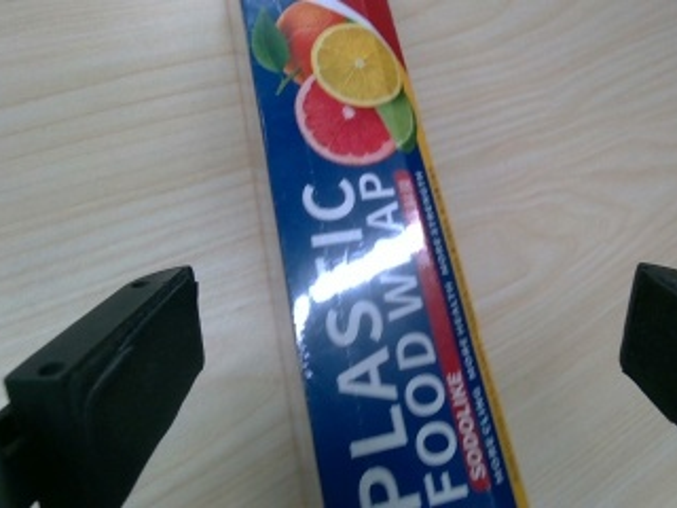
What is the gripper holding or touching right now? Nothing; its fingers are open.
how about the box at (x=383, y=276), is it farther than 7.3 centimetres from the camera Yes
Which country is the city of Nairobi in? Nairobi is in Kenya.
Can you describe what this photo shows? A long, mostly blue box of plastic food wrap with citrus fruit pictured on it lies on a light wood-grain surface. Two black gripper fingers are visible at the left and right edges of the view.
